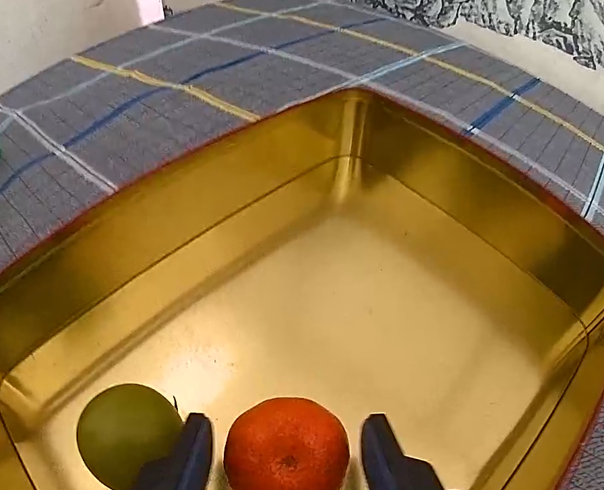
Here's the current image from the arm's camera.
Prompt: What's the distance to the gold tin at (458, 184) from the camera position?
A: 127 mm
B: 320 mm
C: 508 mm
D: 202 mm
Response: D

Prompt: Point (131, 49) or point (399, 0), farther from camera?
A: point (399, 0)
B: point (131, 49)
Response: A

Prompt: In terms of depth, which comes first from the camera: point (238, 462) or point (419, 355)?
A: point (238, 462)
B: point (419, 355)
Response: A

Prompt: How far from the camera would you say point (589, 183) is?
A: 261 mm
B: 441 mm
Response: A

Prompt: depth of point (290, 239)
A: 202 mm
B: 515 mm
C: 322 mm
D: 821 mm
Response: A

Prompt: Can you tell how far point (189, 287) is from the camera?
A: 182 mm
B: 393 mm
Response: A

